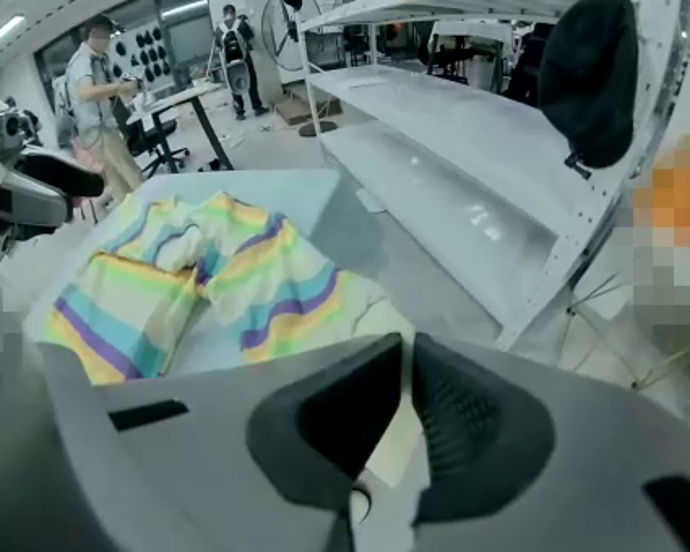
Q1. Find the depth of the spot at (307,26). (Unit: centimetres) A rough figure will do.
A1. About 102 cm from the camera.

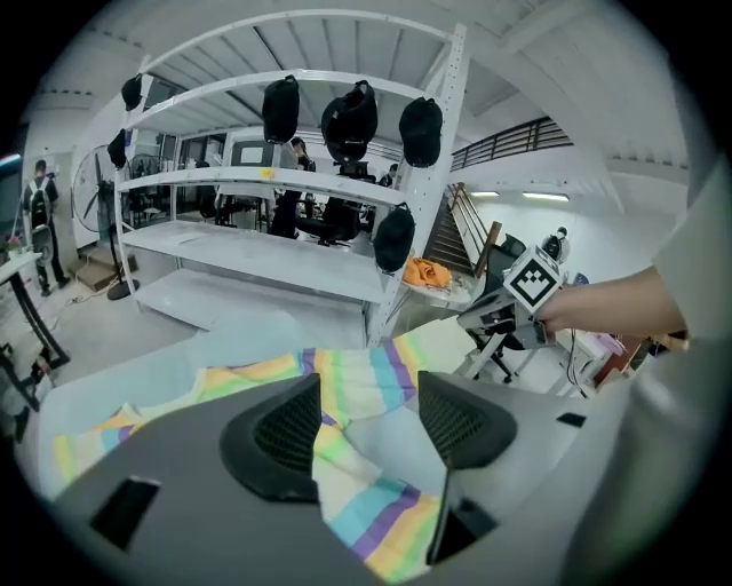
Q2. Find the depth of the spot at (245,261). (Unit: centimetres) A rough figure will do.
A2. About 69 cm from the camera.

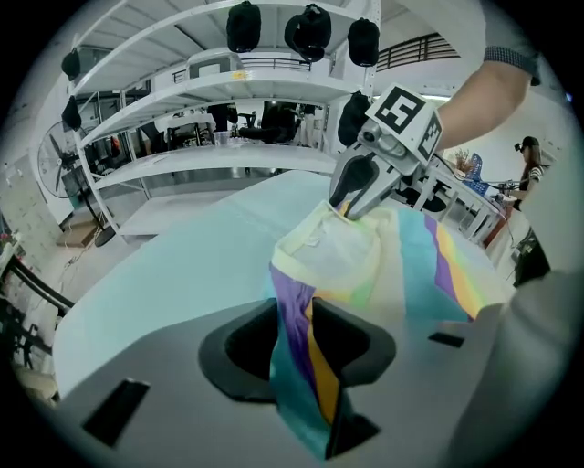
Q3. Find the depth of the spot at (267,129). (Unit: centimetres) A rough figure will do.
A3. About 114 cm from the camera.

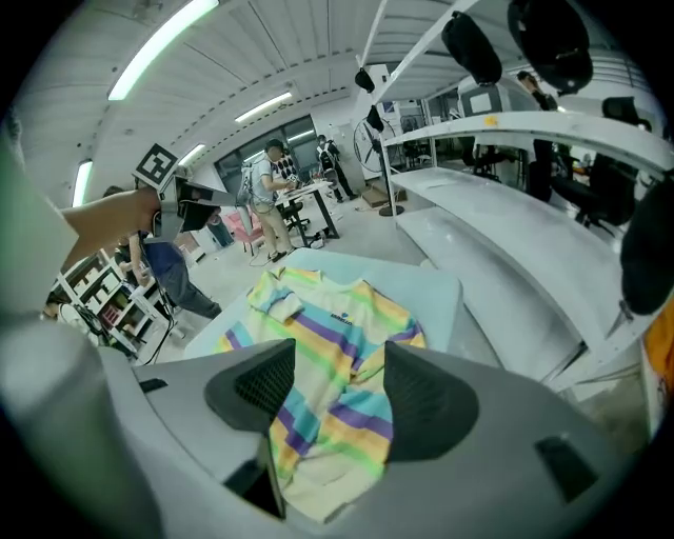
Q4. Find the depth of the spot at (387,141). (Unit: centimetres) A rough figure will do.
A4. About 121 cm from the camera.

